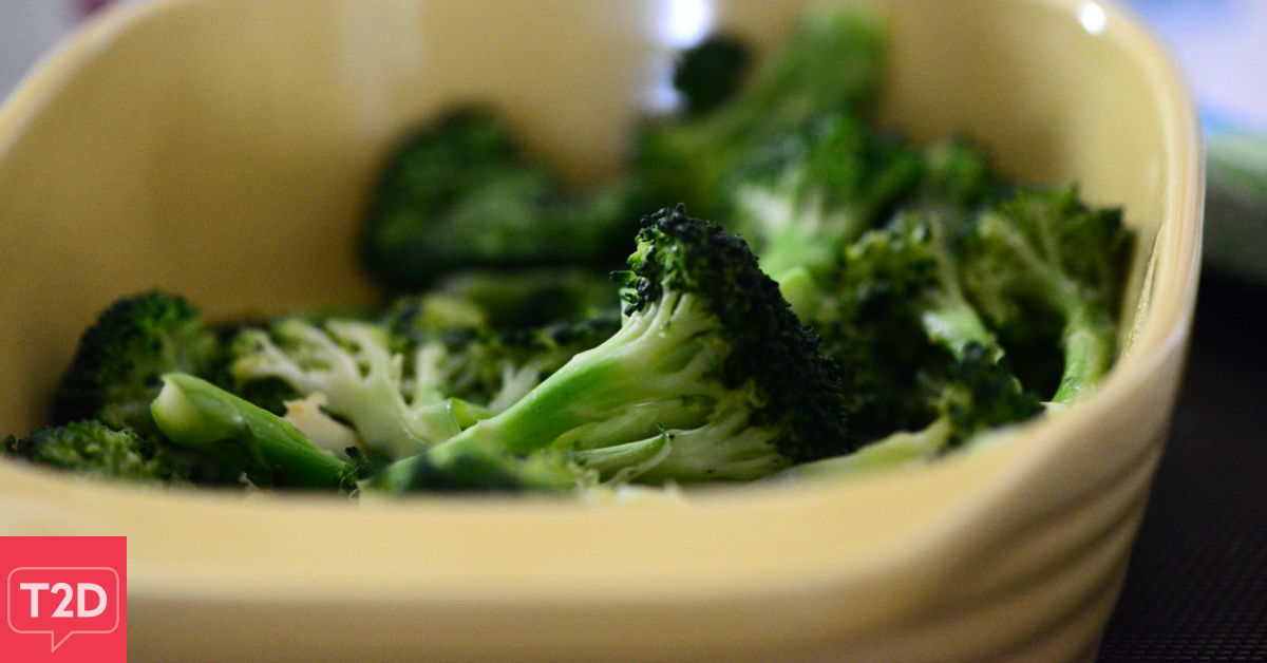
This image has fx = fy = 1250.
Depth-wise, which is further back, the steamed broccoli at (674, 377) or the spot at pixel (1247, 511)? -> The spot at pixel (1247, 511)
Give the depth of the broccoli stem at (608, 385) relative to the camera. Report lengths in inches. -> 6.7in
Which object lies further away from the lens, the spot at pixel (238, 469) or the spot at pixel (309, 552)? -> The spot at pixel (238, 469)
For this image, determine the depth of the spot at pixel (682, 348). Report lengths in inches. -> 6.6in
